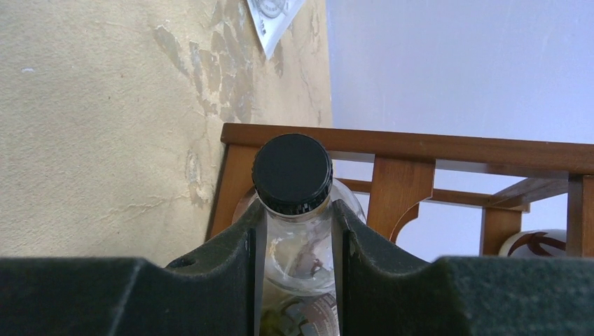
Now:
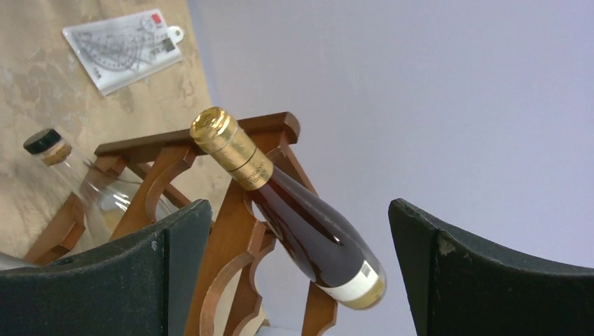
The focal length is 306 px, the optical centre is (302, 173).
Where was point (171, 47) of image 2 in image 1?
out of view
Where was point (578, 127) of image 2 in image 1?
out of view
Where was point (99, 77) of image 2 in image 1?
[264, 33]
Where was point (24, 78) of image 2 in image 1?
[208, 55]
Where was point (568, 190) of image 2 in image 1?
out of view
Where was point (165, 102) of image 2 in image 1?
[302, 52]
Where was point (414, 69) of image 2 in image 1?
out of view
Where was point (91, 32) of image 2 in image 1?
out of view
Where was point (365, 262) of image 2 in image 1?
hidden
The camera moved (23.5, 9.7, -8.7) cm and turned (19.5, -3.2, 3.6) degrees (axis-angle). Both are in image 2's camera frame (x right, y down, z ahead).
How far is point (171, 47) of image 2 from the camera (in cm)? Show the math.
Match in image 1: out of view, so can't triangulate
Estimated depth ≈ 49.9 cm
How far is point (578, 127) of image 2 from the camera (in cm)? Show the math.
Match in image 1: out of view, so can't triangulate
Estimated depth ≈ 40.0 cm
